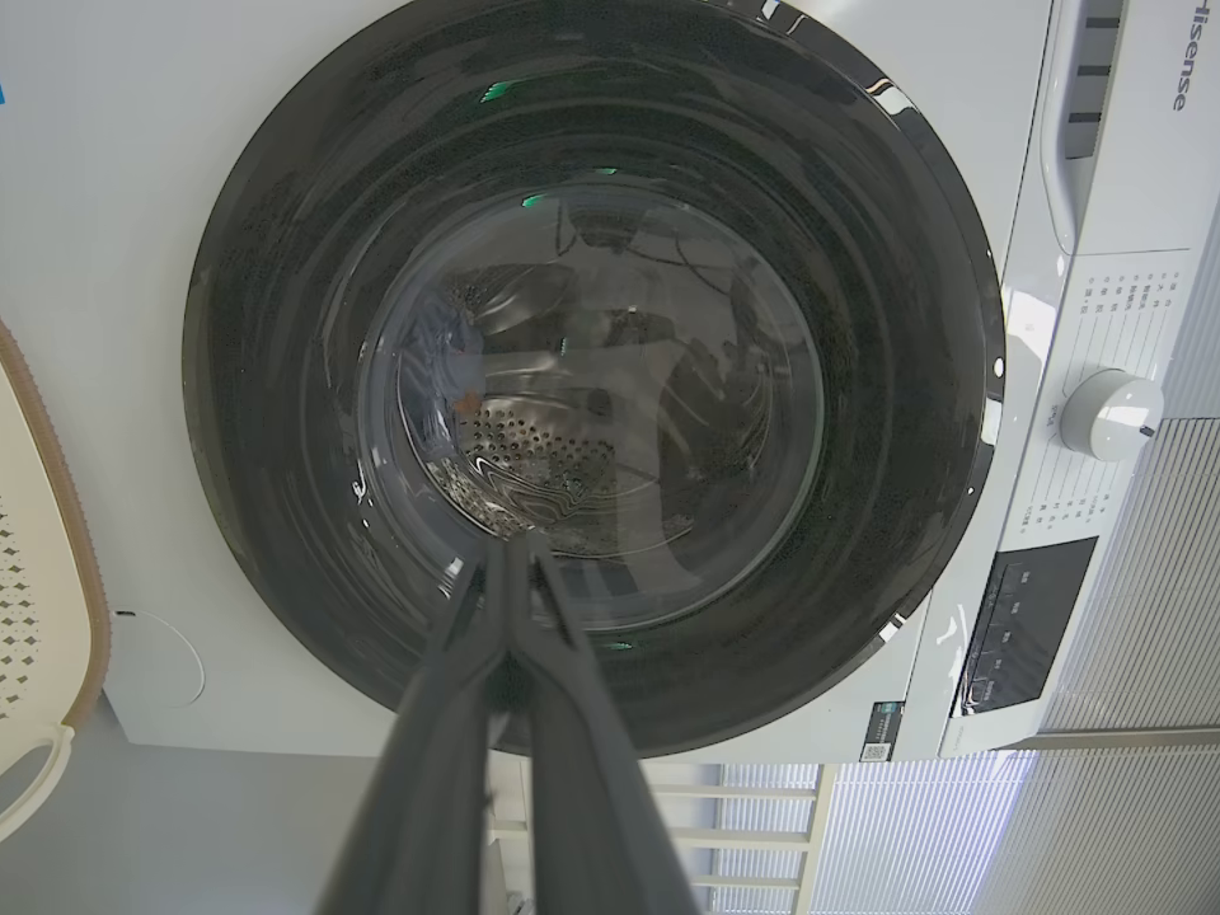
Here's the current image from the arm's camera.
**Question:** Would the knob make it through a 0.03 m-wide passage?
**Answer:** No

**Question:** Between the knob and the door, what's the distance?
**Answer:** Roughly 0.469 m

